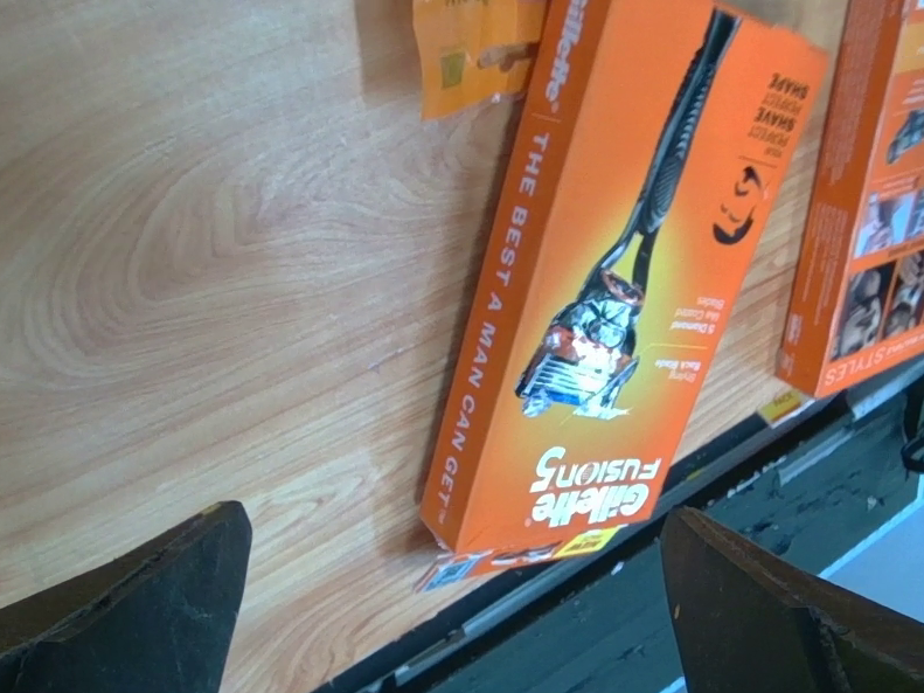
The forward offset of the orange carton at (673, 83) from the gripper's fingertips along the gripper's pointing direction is 12.4 centimetres.
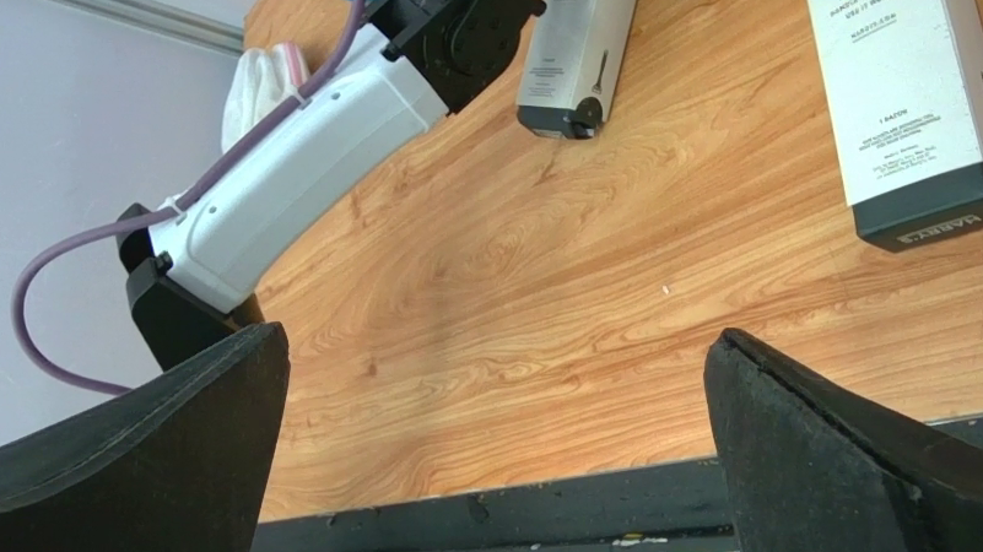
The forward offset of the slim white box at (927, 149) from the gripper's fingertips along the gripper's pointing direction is 14.9 centimetres.
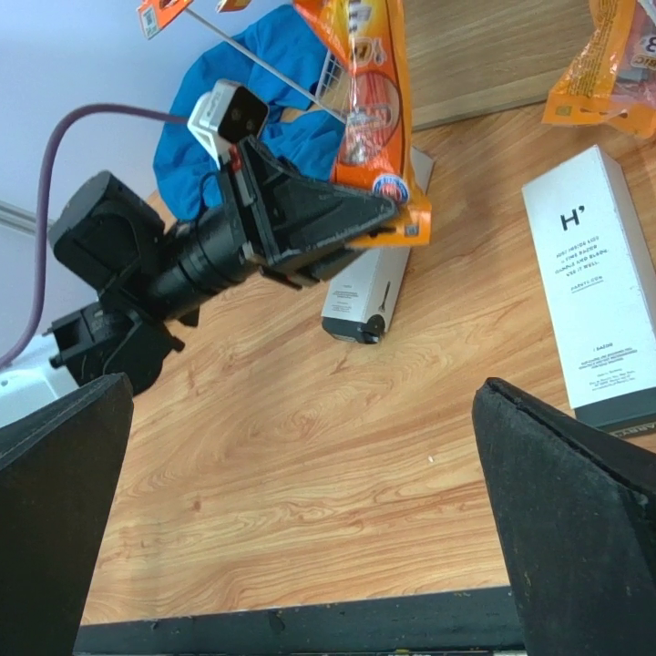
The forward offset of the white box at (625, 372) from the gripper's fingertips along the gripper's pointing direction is 10.6 centimetres.
